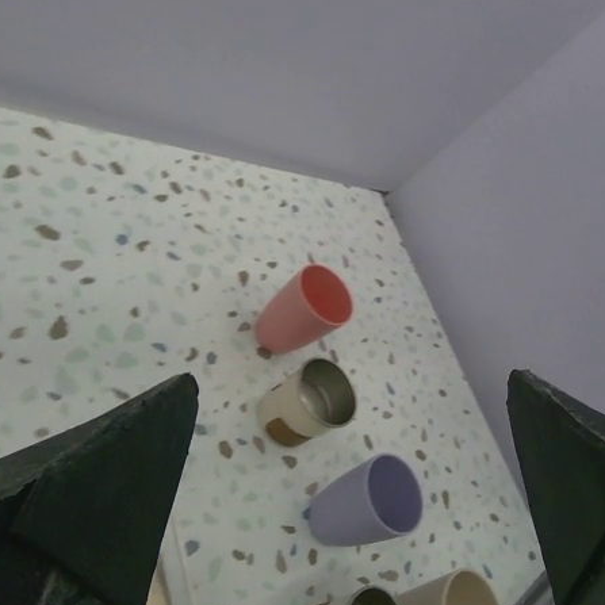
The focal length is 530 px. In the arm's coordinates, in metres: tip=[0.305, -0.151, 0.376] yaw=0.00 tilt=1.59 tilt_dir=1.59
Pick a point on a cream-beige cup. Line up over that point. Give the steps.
Cream-beige cup: at (306, 417)
Spot straight below the gripper: left of the picture
Error right in the picture ≈ 0.183 m
Error up in the picture ≈ 0.184 m
Picture right, in the arm's axes = (cos(yaw), sin(yaw)) = (cos(0.00), sin(0.00)) = (1.000, 0.000)
Picture up, in the arm's axes = (-sin(yaw), cos(yaw)) = (0.000, 1.000)
Move = error right × picture right + error up × picture up = 0.183 × (1.000, 0.000) + 0.184 × (0.000, 1.000) = (0.183, 0.184) m
New position = tip + move = (0.305, -0.151) + (0.183, 0.184) = (0.488, 0.033) m
Length of the move = √(0.183² + 0.184²) = 0.260 m
Lined up before moving (within 0.02 m)? 0.260 ≥ 0.02, so no
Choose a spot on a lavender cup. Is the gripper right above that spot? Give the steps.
Lavender cup: at (368, 514)
Spot straight below the gripper: left of the picture
Error right in the picture ≈ 0.246 m
Error up in the picture ≈ 0.098 m
Picture right, in the arm's axes = (cos(yaw), sin(yaw)) = (cos(0.00), sin(0.00)) = (1.000, 0.000)
Picture up, in the arm's axes = (-sin(yaw), cos(yaw)) = (0.000, 1.000)
Move = error right × picture right + error up × picture up = 0.246 × (1.000, 0.000) + 0.098 × (0.000, 1.000) = (0.246, 0.098) m
New position = tip + move = (0.305, -0.151) + (0.246, 0.098) = (0.551, -0.053) m
Length of the move = √(0.246² + 0.098²) = 0.265 m
Lined up (within 0.02 m)? 0.265 ≥ 0.02, so no
